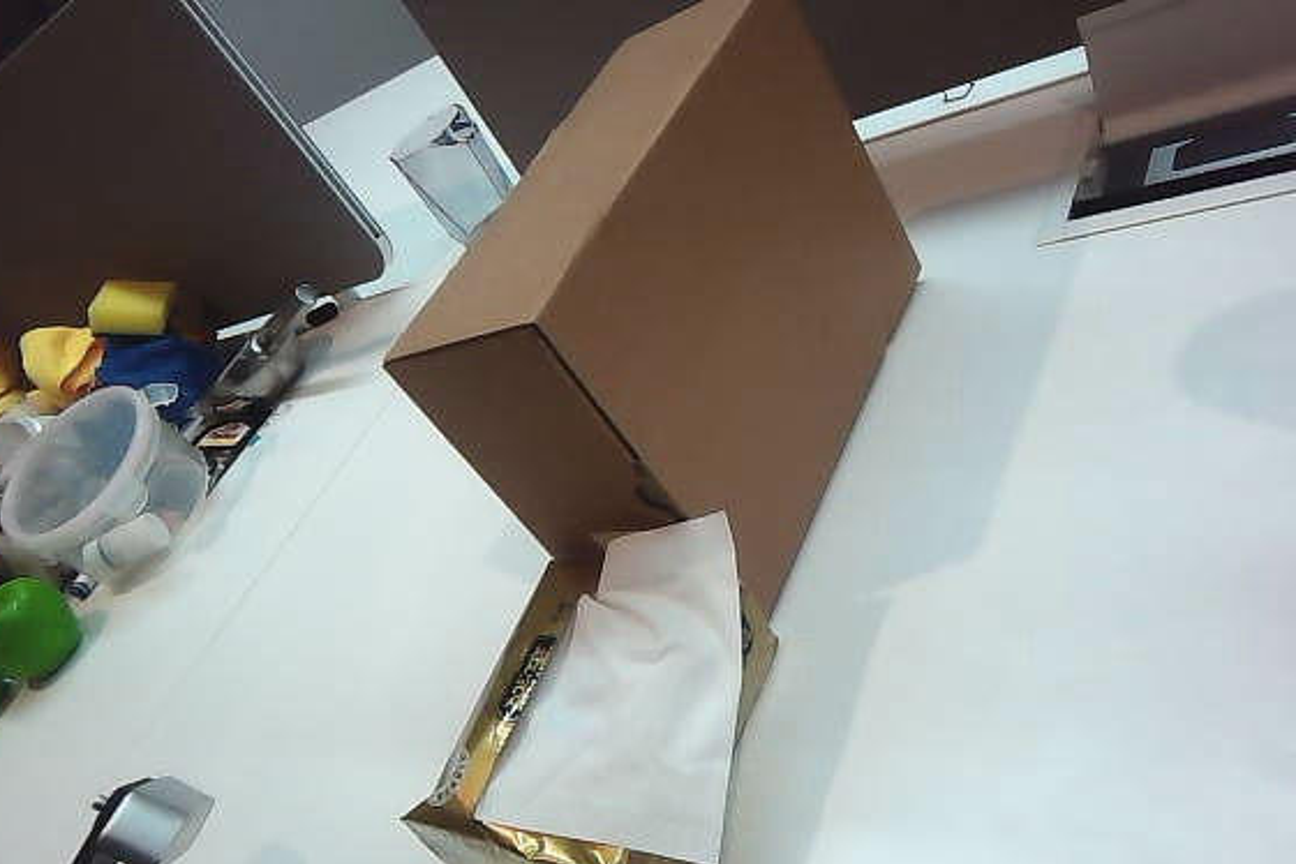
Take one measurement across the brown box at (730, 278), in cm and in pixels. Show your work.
Real size: about 24.5 cm
Endpoints: (538, 537), (849, 120)
Size in pixels = sqrt((849 - 538)^2 + (537 - 120)^2) = 520 px
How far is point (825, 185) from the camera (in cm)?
48.1
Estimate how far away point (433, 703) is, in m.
0.54
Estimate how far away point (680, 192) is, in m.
0.41
